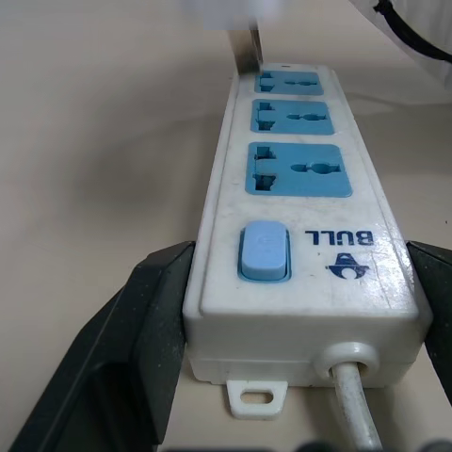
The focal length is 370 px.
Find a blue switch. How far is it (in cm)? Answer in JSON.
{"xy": [266, 250], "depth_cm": 9.0}
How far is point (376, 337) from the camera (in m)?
0.087
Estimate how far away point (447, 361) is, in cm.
7.8
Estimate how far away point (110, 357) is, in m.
0.061
